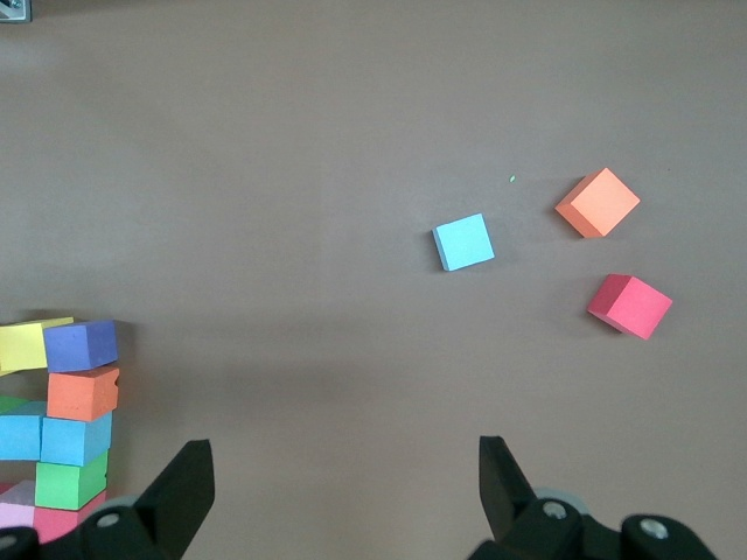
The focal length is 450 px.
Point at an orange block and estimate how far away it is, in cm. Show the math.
Location: (600, 201)
Endpoints: (577, 184), (617, 223)
Span in the image = sqrt((617 - 577)^2 + (223 - 184)^2) = 56 px
Actual span: about 7.0 cm
Distance from the camera = focal length * actual span / span in the image = 450 * 7.0 / 56 = 56.2 cm
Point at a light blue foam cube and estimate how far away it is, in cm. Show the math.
Location: (462, 239)
Endpoints: (438, 250), (488, 235)
Span in the image = sqrt((488 - 438)^2 + (250 - 235)^2) = 52 px
Actual span: about 6.5 cm
Distance from the camera = focal length * actual span / span in the image = 450 * 6.5 / 52 = 56.2 cm
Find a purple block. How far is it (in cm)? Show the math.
Location: (78, 347)
Endpoints: (78, 324), (84, 370)
Span in the image = sqrt((84 - 78)^2 + (370 - 324)^2) = 46 px
Actual span: about 6.2 cm
Distance from the camera = focal length * actual span / span in the image = 450 * 6.2 / 46 = 60.7 cm
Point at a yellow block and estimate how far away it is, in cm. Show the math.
Location: (21, 338)
Endpoints: (32, 320), (40, 368)
Span in the image = sqrt((40 - 32)^2 + (368 - 320)^2) = 49 px
Actual span: about 6.4 cm
Distance from the camera = focal length * actual span / span in the image = 450 * 6.4 / 49 = 58.8 cm
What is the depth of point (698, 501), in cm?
63.2
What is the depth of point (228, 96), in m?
0.624
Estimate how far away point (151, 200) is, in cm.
63.6
